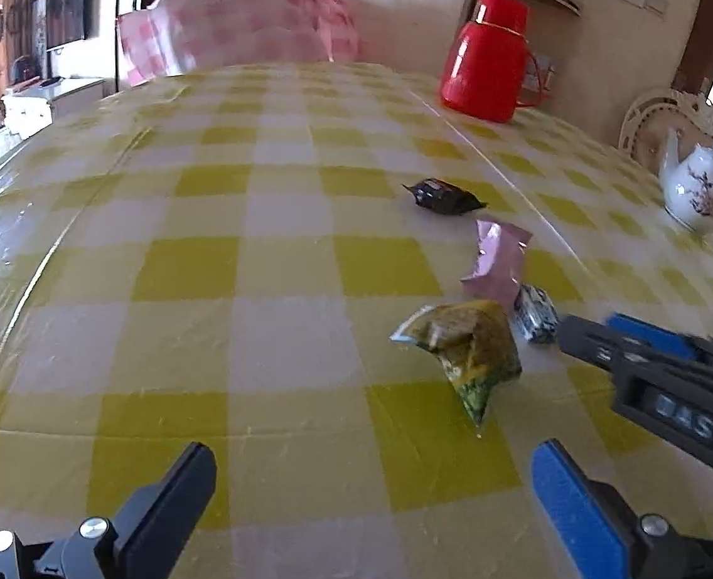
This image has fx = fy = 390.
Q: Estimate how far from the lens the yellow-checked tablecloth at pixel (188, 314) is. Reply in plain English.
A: Estimated at 6.9 inches.
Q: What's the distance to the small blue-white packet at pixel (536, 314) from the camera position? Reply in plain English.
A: The depth is 7.7 inches.
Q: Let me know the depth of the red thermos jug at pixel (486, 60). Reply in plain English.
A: The depth is 21.0 inches.
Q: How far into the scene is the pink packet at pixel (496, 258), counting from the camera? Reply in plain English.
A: 8.4 inches from the camera.
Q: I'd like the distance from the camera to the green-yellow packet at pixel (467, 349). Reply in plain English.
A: Looks like 5.8 inches.
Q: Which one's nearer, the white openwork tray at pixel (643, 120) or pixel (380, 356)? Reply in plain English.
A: Pixel (380, 356) is closest.
